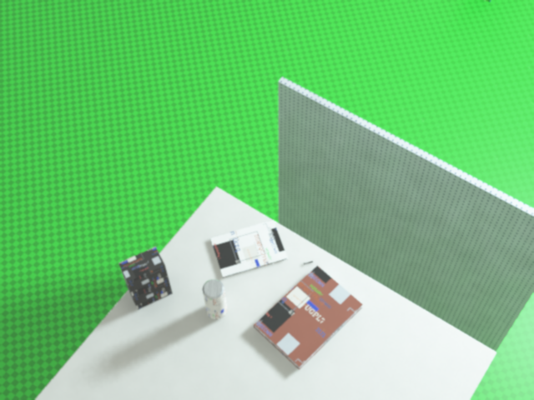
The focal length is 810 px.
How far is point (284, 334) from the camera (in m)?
2.028
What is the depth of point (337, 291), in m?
2.088
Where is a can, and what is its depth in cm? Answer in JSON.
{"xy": [214, 298], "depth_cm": 196.3}
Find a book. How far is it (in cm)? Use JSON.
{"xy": [249, 248], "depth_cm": 216.9}
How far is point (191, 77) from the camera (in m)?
3.590
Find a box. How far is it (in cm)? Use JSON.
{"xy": [146, 277], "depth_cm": 197.7}
